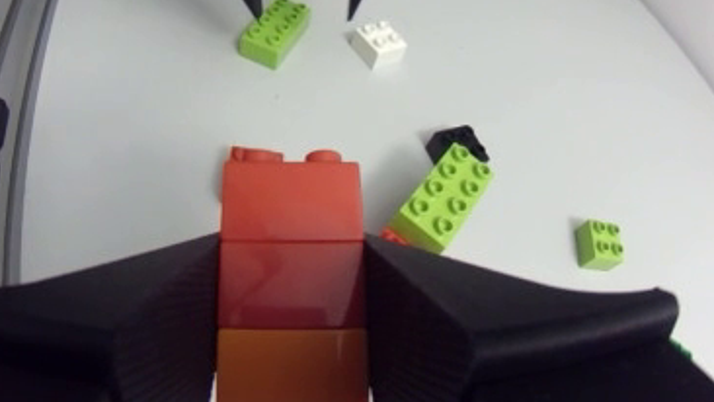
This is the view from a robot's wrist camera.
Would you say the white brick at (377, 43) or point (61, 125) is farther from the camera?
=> the white brick at (377, 43)
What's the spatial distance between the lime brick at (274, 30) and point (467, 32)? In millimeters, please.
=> roughly 199 millimetres
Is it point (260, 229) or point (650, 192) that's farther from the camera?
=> point (650, 192)
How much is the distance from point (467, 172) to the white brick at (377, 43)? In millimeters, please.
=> roughly 137 millimetres
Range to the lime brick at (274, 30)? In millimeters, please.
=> roughly 307 millimetres
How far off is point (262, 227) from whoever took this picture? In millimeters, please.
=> roughly 100 millimetres
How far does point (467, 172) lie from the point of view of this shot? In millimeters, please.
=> roughly 248 millimetres
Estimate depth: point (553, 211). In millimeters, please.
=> roughly 315 millimetres
